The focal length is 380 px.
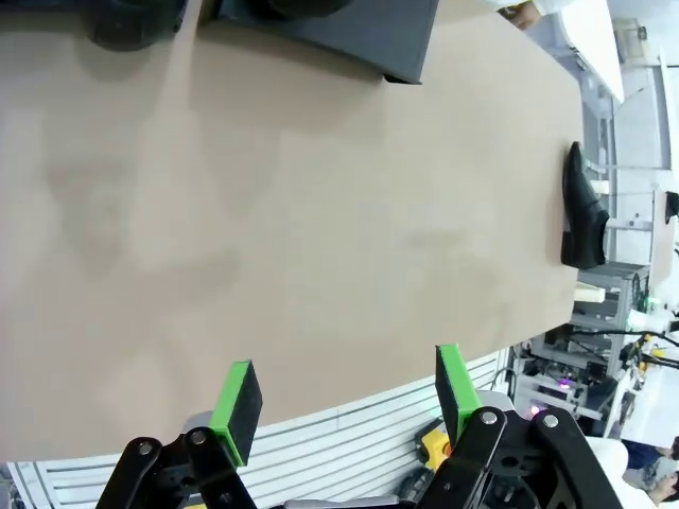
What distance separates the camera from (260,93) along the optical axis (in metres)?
0.331

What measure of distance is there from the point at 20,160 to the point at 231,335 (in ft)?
0.804

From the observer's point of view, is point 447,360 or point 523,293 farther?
point 523,293

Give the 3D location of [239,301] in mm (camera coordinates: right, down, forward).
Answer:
(-92, 38, 347)

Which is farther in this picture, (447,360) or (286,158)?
(286,158)

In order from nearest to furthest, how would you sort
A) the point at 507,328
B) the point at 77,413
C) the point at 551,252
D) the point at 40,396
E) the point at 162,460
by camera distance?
the point at 162,460, the point at 40,396, the point at 77,413, the point at 507,328, the point at 551,252

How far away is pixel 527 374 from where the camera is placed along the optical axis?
256.1 centimetres

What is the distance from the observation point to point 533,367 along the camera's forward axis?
2.579m

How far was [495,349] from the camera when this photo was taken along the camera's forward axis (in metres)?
0.622

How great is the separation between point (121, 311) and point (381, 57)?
0.323 metres

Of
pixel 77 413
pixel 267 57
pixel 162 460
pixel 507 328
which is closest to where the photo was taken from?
pixel 162 460

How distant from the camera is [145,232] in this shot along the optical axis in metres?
0.291

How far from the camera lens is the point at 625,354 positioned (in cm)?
197.1

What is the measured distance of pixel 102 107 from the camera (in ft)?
0.829

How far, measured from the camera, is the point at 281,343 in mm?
379

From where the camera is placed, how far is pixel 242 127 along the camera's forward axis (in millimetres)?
326

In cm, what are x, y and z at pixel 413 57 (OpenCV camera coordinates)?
(7.4, -20.2, 34.4)

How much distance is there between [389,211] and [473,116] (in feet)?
0.710

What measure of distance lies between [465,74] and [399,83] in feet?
0.523

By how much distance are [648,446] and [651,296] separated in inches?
49.69

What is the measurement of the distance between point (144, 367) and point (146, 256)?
98 millimetres

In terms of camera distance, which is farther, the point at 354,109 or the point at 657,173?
the point at 657,173

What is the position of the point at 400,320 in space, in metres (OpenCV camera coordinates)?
(0.076, 0.075, 0.472)
